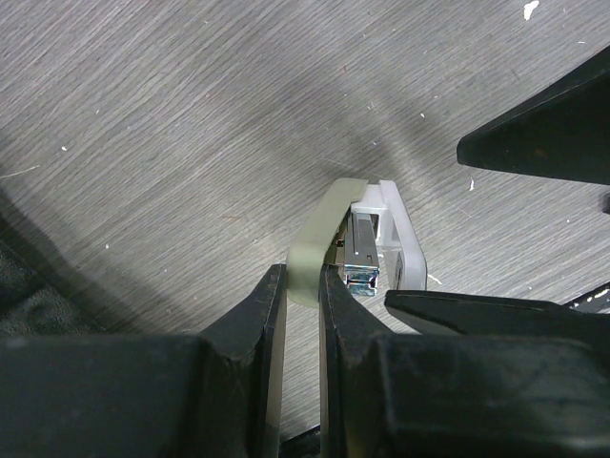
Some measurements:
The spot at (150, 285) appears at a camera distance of 0.28 meters.
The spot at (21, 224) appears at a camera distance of 0.27 meters.
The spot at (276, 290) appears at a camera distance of 0.11 meters.
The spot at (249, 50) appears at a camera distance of 0.23 meters.
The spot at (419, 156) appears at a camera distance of 0.24 meters.
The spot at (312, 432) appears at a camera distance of 0.31 meters.
